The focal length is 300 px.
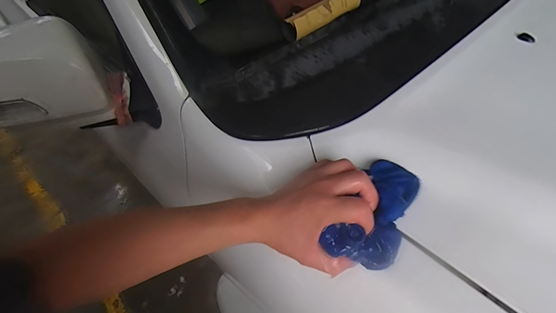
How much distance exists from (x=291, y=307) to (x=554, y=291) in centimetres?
94.9

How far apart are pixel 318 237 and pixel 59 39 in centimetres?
60.1

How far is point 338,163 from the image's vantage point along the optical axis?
1.111ft

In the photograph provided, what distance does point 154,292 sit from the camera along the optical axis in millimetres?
1498

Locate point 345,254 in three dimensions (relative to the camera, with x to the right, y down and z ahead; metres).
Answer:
(0.068, 0.100, 0.302)

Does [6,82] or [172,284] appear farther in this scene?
[172,284]

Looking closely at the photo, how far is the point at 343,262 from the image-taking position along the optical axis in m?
0.305

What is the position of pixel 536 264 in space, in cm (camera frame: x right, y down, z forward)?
(82.6, 34.4, 94.9)

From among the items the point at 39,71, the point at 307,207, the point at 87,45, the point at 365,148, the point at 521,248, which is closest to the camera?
the point at 307,207

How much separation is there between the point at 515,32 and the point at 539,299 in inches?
34.10

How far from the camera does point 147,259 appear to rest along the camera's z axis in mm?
296

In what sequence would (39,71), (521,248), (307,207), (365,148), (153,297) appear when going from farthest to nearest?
(153,297), (521,248), (39,71), (365,148), (307,207)

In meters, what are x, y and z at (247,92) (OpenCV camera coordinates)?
(-0.049, -0.102, 0.476)

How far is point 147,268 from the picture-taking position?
0.986 feet

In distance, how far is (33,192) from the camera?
226.3 centimetres

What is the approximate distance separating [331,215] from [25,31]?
584 millimetres

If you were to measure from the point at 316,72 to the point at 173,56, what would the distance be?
23.8 centimetres

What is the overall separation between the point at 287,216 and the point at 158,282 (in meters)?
1.472

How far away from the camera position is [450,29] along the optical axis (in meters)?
0.538

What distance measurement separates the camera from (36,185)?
226.5cm

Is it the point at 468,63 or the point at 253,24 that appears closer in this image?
the point at 468,63

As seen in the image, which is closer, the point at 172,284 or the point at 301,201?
the point at 301,201

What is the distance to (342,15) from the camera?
0.529 metres
